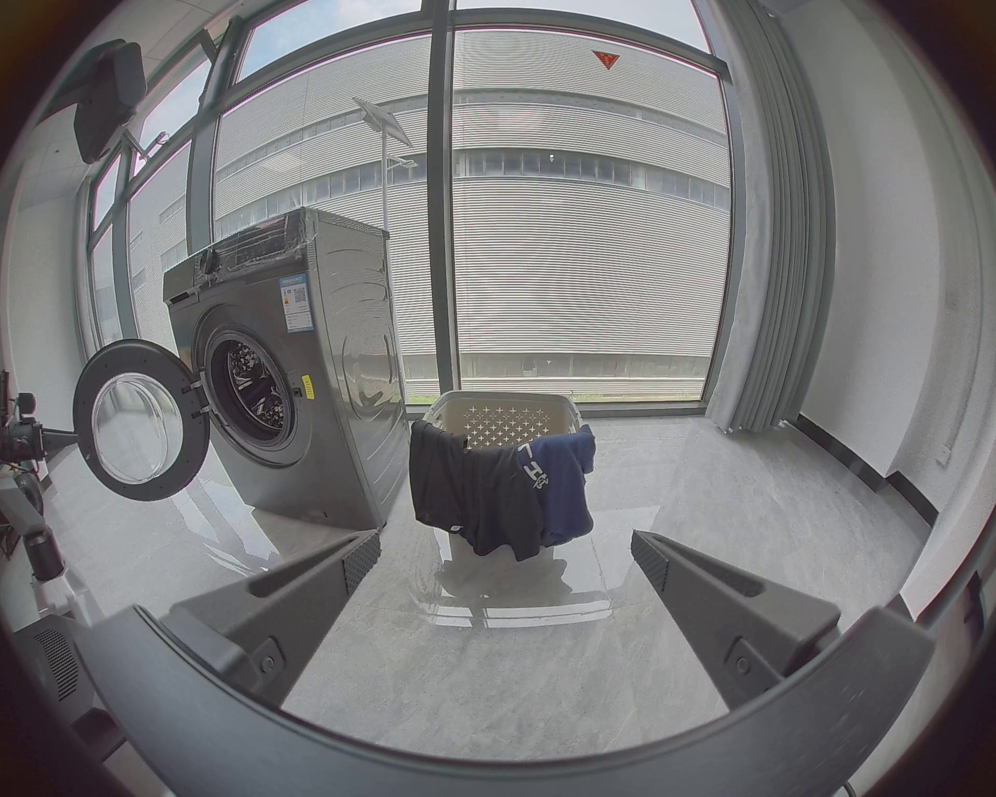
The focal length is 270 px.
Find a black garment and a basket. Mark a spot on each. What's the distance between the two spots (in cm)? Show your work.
Black garment: pixel (479, 496), depth ≈ 58.1 cm
Basket: pixel (489, 416), depth ≈ 81.7 cm
Gap across the image ≈ 16.5 cm
Depth gap = 81.7 − 58.1 = 23.6 cm
Total distance = √(gap across the image² + depth gap²) = √(16.5² + 23.6²) = 28.8 cm
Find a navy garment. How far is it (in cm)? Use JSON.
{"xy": [558, 461], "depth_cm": 53.4}
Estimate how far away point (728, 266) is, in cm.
107.4
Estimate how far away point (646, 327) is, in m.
1.241
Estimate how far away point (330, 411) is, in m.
0.530
